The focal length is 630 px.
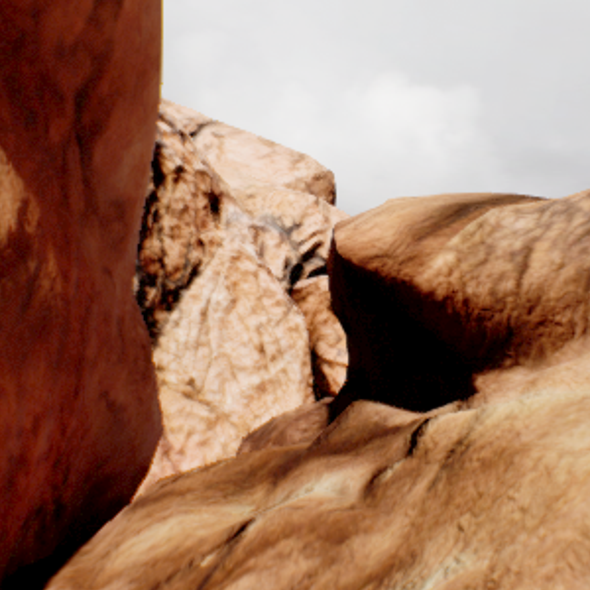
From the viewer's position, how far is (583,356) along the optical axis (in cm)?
499

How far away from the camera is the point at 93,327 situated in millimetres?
6332

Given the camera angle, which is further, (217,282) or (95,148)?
(217,282)

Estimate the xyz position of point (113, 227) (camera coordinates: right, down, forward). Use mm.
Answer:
(-1983, -797, 7231)

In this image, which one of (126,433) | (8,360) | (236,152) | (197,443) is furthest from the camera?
(236,152)

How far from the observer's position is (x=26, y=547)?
18.7 ft

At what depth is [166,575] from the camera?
15.6ft

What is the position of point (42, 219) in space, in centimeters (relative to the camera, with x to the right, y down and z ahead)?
(-184, -59, 487)

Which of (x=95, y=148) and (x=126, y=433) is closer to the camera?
(x=95, y=148)

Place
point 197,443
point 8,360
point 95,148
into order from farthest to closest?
point 197,443
point 95,148
point 8,360

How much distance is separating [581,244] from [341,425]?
268 centimetres

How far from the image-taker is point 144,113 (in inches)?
287

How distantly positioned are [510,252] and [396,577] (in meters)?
2.68

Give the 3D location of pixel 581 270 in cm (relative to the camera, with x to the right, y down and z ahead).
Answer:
(236, -21, 493)

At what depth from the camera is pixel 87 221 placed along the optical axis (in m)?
6.04

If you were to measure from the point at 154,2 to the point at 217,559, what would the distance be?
545 cm

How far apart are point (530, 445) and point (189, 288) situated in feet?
94.1

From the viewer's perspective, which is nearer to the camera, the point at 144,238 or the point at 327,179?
the point at 144,238

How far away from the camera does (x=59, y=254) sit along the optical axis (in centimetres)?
523

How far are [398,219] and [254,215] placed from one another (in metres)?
34.2

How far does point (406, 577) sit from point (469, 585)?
542 millimetres

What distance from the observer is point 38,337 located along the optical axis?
4849 millimetres

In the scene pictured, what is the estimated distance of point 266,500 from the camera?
5522 mm
